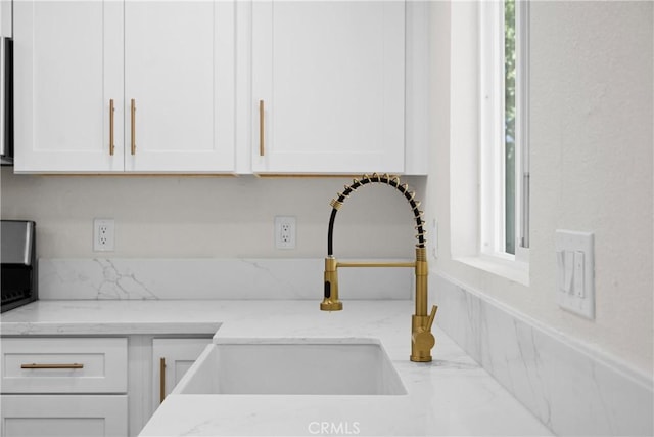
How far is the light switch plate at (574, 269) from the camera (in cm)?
88.6
